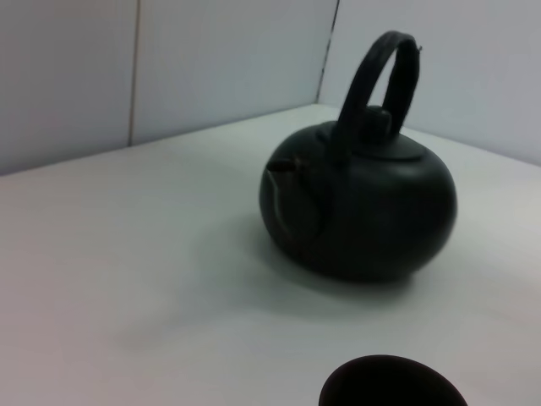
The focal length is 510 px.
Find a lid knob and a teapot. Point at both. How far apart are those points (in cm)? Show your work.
Lid knob: pixel (378, 118), depth ≈ 33.0 cm
Teapot: pixel (359, 212), depth ≈ 30.5 cm
Gap in the image plane ≈ 6.2 cm
Depth gap = 33.0 - 30.5 = 2.5 cm
Total distance = sqrt(gap in the image plane^2 + depth gap^2) = sqrt(6.2^2 + 2.5^2) = 6.7 cm
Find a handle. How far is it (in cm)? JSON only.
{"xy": [404, 74], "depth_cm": 35.7}
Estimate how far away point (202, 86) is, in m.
0.58
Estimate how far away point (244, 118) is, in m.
0.68
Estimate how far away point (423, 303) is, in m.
0.34
